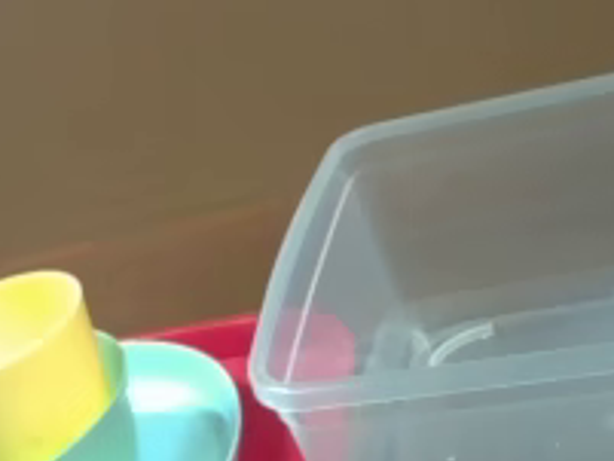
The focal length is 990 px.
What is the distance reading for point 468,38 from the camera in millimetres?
585

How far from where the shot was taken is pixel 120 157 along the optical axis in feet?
2.13

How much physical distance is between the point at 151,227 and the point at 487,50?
0.806 feet

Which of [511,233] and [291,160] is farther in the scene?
[291,160]

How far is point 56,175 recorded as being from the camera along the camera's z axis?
66.2 cm

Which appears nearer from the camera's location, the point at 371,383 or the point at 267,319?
the point at 371,383

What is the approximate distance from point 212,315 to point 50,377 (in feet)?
0.56

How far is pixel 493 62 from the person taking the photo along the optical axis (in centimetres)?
59.1

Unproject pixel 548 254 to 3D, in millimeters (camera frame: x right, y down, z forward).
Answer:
(105, 10, 428)

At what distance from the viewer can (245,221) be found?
0.62 meters

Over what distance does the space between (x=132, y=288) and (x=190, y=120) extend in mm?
116

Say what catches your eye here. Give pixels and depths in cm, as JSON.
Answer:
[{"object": "cup", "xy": [4, 373], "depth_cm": 35.4}]

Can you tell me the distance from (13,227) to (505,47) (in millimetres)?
350

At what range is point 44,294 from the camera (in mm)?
394

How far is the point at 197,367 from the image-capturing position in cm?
45.2

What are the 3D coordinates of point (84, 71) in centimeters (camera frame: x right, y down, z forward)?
(-13.9, -10.0, 62.5)

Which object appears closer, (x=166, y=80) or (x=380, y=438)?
(x=380, y=438)

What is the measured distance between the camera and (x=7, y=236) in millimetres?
689
